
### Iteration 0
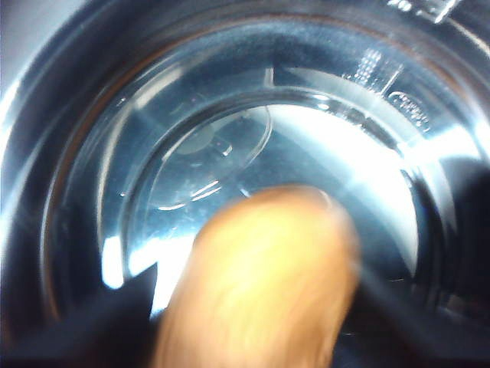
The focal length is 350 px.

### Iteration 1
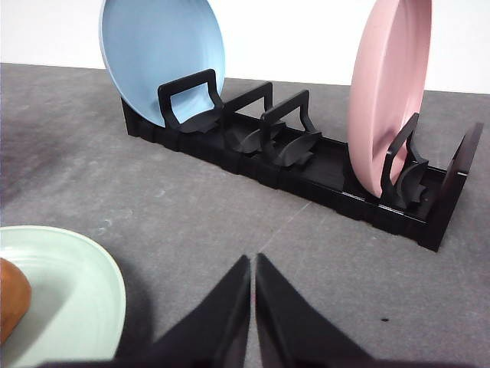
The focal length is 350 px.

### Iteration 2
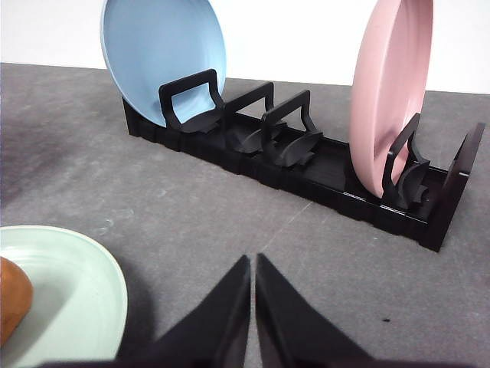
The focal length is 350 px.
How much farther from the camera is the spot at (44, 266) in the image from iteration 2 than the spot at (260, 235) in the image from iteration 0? 7.3 in
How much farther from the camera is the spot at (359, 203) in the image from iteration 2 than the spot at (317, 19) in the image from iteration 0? 8.1 in
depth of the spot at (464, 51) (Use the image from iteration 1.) 24.2 in
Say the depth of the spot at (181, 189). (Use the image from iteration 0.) 6.3 in
